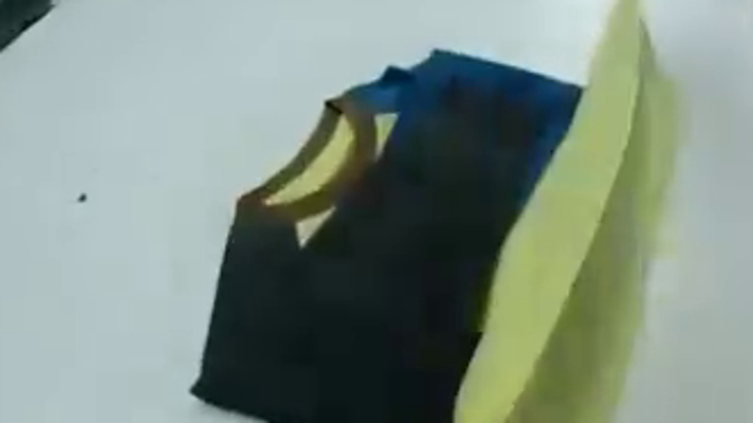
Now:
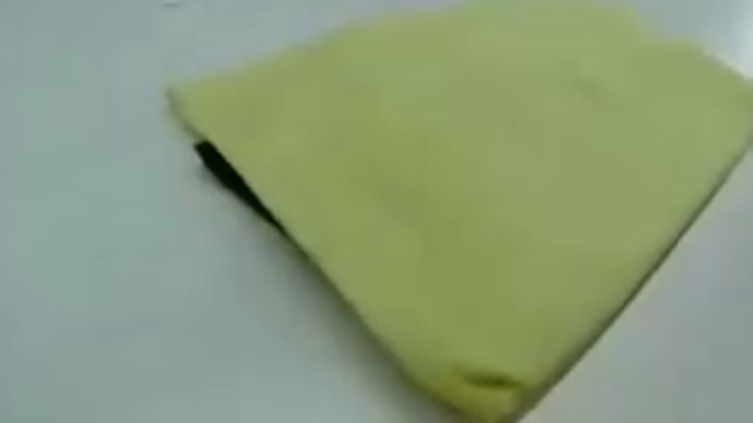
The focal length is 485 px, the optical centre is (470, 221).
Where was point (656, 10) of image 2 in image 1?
[481, 14]
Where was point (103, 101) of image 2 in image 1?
[86, 359]
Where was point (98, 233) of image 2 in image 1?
out of view
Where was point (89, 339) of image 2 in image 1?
out of view
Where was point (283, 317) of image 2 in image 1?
out of view
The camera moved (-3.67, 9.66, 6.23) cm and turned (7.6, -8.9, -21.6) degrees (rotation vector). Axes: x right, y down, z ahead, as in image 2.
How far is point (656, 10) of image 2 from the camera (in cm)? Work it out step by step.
Same point in image 1: (481, 14)
Lens distortion: too large to triangulate
Depth: about 45.2 cm
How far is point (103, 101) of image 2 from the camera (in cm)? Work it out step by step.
Same point in image 1: (86, 359)
Lens distortion: too large to triangulate
Depth: about 20.1 cm
